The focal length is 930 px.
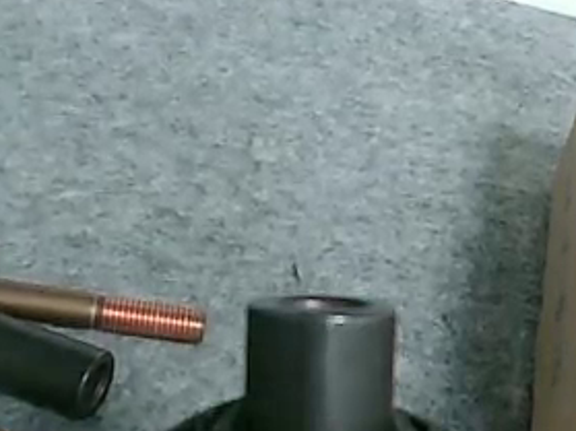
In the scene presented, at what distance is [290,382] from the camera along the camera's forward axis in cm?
11.7

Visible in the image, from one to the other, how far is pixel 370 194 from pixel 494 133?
0.067 meters

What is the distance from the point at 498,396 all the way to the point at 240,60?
176 mm

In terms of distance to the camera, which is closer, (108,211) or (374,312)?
(374,312)

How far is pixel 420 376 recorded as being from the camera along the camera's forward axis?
25.4 cm

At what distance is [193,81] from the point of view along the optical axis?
35.1 cm

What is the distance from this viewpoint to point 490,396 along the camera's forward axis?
250 mm

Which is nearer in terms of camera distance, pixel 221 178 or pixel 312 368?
pixel 312 368

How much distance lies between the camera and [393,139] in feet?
1.107

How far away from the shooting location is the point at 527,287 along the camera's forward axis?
285 mm

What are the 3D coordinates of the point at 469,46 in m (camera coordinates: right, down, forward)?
(0.077, -0.072, 0.394)

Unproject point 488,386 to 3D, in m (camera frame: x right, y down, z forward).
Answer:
(0.055, 0.047, 0.253)

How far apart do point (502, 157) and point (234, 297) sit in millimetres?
124

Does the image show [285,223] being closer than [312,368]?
No

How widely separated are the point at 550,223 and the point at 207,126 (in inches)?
4.83

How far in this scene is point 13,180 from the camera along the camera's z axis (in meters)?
0.298

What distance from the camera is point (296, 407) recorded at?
0.116 m

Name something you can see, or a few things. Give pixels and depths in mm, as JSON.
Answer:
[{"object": "black sleeve", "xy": [318, 378], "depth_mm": 116}]
